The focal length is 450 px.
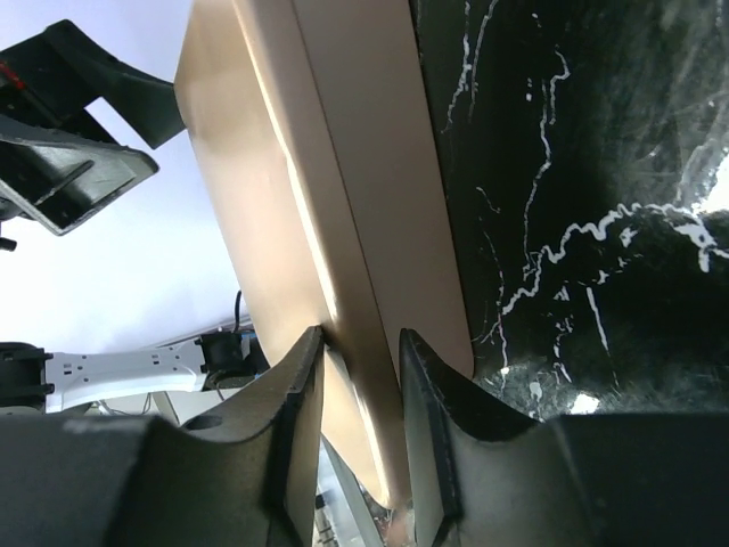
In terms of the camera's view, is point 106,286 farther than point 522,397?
Yes

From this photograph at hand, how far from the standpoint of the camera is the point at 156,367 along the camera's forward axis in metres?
0.624

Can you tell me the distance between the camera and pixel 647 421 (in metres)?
0.034

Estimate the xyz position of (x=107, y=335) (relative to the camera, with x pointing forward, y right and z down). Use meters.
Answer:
(0.983, -0.581, 0.127)

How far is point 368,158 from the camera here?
0.135 meters

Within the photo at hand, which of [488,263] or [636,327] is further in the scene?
[488,263]

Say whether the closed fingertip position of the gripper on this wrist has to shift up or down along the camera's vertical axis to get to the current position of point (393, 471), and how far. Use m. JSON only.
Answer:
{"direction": "down", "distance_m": 0.044}

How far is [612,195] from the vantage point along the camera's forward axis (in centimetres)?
10.5

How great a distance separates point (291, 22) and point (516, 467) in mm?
119

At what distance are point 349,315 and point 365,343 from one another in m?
0.010

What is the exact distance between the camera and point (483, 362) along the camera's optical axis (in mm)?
181

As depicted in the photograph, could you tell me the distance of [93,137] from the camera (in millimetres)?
335

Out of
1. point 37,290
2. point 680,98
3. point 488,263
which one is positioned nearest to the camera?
point 680,98

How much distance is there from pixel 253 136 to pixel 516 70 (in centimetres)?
8.1

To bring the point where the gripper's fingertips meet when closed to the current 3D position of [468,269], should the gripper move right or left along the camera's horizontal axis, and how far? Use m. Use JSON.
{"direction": "right", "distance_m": 0.040}

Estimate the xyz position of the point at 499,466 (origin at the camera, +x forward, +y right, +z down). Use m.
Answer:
(0.047, 0.014, 0.020)

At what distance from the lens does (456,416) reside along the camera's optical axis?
75 mm

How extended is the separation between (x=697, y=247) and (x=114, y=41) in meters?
0.765

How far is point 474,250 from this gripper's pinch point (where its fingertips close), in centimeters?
5.3

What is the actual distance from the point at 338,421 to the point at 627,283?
109 millimetres

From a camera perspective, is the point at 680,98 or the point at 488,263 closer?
the point at 680,98

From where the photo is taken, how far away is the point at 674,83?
0.085 metres

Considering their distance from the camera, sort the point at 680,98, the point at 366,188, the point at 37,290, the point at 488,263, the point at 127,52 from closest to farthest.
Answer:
the point at 680,98, the point at 366,188, the point at 488,263, the point at 127,52, the point at 37,290

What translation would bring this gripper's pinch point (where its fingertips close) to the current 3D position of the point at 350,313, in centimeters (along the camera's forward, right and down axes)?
(-1.6, -0.4, -0.9)

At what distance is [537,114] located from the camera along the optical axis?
11.9cm

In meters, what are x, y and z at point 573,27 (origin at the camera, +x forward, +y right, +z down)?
(0.102, 0.047, -0.058)

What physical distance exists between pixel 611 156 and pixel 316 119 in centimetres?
7.5
